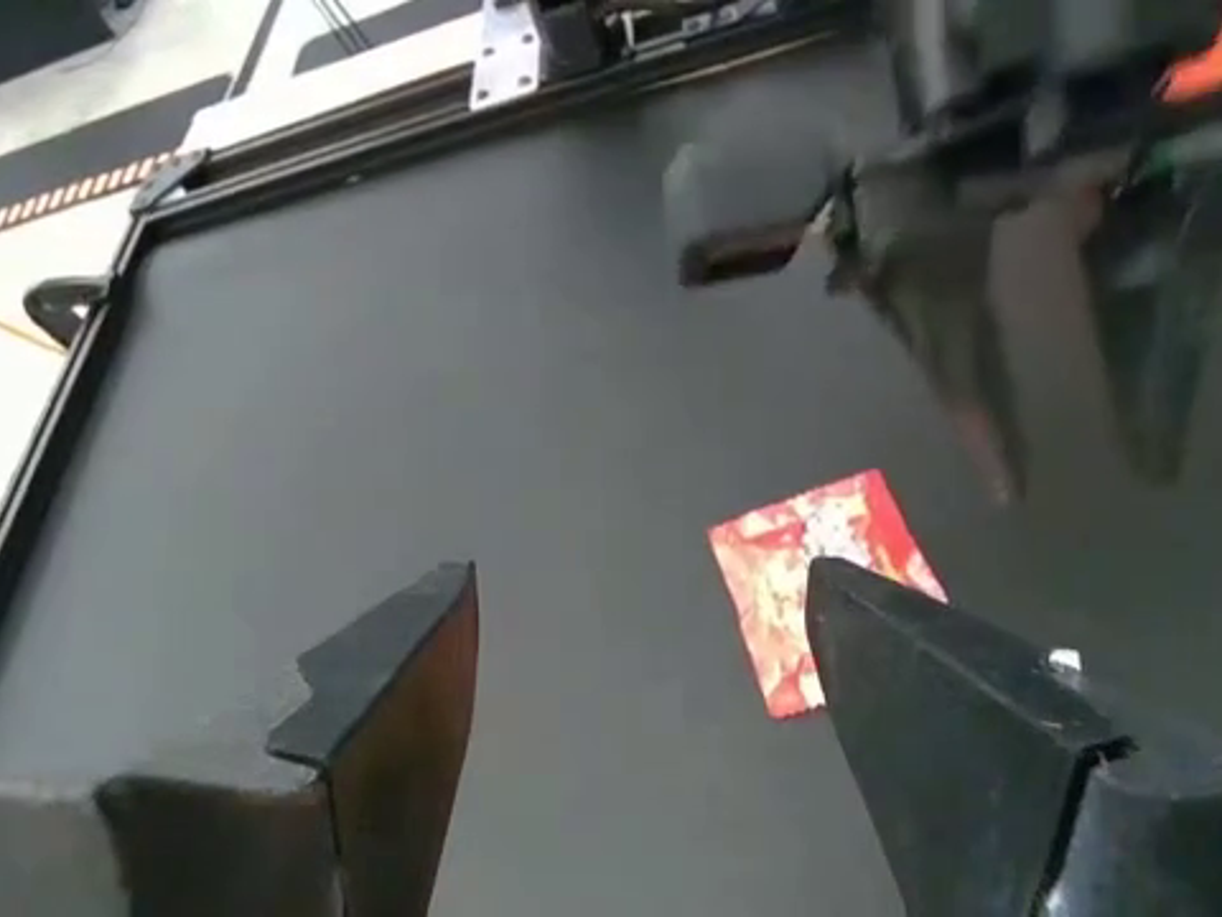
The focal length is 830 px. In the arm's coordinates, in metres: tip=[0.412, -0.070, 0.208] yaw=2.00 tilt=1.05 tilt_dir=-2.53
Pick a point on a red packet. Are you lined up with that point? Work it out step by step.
Red packet: at (841, 520)
Where the gripper would land if lowered straight down: (792, 907)
Offset right in the picture ≈ 0.042 m
Offset up in the picture ≈ 0.135 m
Picture right, in the arm's axes = (cos(yaw), sin(yaw)) = (cos(2.00), sin(2.00)) = (-0.416, 0.909)
Picture up, in the arm's axes = (-sin(yaw), cos(yaw)) = (-0.909, -0.416)
Move = offset right × picture right + offset up × picture up = 0.042 × (-0.416, 0.909) + 0.135 × (-0.909, -0.416) = (-0.140, -0.018) m
New position = tip + move = (0.412, -0.070) + (-0.140, -0.018) = (0.272, -0.088) m
Distance to move = √((-0.140)² + (-0.018)²) = 0.141 m
Lined up (within 0.02 m)? 0.141 ≥ 0.02, so no
